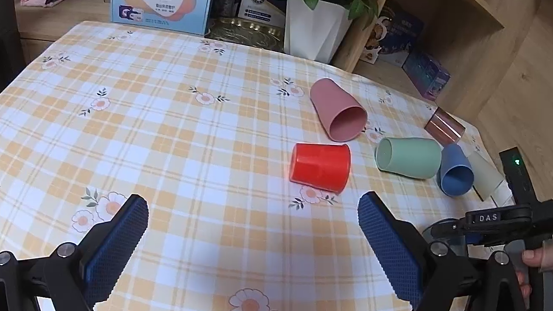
To tow the blue cup at (454, 175) over to the pink cup at (343, 127), which way should the robot drag it, right or left?
left
If a zoomed-in crop is centered on the blue cup at (454, 175) and I want it on the pink cup at (343, 127) instead, which way do I slide the crop, right or left?
left
